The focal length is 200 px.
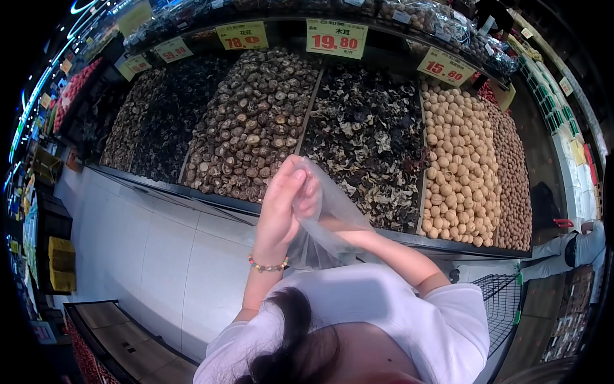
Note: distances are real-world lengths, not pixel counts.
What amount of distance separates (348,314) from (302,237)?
0.567 ft

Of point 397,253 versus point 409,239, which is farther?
point 409,239

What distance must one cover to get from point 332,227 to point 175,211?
1.541 meters

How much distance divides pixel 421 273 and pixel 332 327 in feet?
0.799

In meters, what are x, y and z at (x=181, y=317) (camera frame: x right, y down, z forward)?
(-1.039, 1.009, 1.153)

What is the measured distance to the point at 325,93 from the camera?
2.174 ft

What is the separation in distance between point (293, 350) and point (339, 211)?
21.3 centimetres

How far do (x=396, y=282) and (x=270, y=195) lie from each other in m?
0.213

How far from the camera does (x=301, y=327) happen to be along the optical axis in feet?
0.588

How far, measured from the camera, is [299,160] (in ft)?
0.813

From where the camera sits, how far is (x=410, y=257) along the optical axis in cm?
34.4

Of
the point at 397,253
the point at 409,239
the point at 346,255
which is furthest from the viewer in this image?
the point at 409,239

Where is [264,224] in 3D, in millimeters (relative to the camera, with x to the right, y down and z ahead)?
(-53, 40, 244)

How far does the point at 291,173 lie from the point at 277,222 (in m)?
0.063

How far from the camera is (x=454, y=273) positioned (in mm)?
1087

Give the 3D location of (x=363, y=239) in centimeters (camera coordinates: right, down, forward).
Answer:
(10.7, 8.9, 36.1)

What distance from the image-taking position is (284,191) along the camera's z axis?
0.238 metres

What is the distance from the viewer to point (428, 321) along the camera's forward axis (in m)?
0.167

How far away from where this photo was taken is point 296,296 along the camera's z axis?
22.4cm

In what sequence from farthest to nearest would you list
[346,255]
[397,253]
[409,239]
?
1. [409,239]
2. [346,255]
3. [397,253]

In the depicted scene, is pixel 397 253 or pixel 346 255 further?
pixel 346 255

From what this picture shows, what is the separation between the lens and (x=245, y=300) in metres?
0.327
